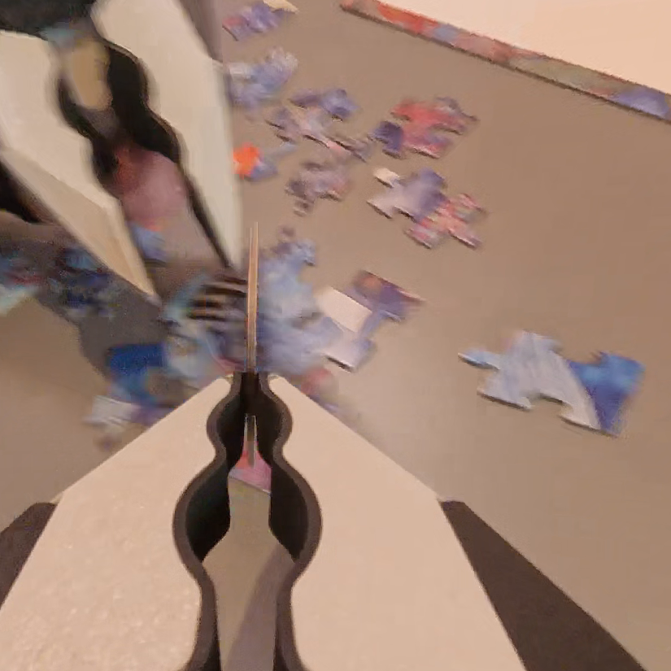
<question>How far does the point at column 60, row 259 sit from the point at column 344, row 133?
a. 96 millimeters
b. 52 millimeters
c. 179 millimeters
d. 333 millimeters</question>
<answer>c</answer>
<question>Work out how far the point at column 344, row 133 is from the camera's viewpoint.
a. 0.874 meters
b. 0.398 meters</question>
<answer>b</answer>
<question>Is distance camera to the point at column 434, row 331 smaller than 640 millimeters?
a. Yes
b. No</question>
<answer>a</answer>
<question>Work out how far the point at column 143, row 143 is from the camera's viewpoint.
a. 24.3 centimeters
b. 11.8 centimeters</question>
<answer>a</answer>
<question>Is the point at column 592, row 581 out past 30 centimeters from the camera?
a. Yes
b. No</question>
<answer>b</answer>
